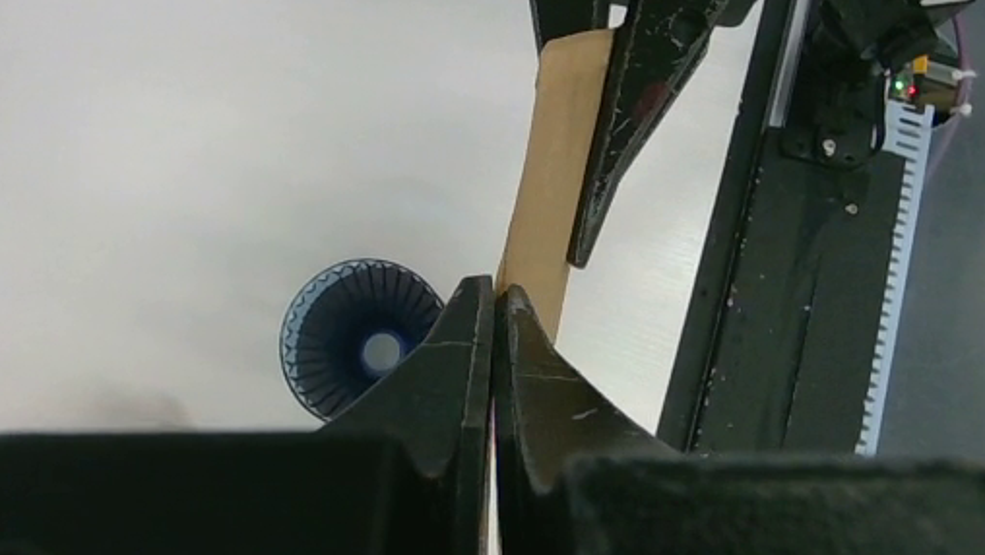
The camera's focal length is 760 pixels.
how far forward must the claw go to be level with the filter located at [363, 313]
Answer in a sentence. For the fingertips to be even with the filter located at [363, 313], the arm must advance 17.8cm.
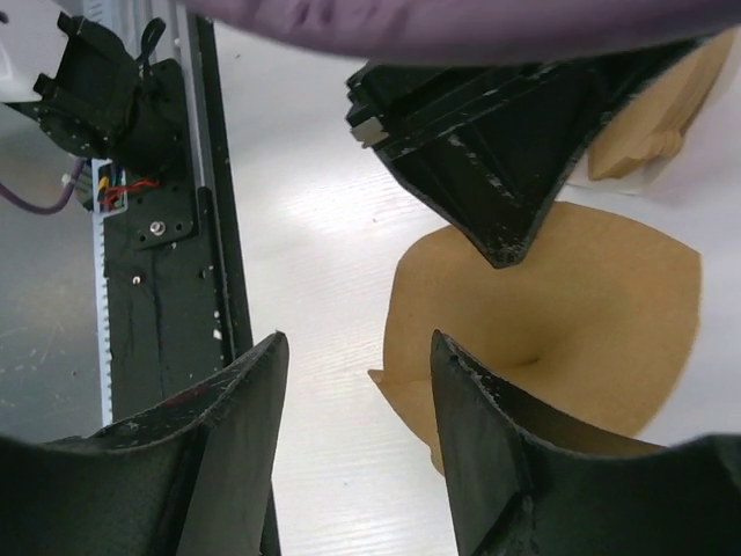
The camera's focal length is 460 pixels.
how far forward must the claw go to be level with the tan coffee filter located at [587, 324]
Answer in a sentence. For the fingertips to be even with the tan coffee filter located at [587, 324], the arm must advance 2.5cm.
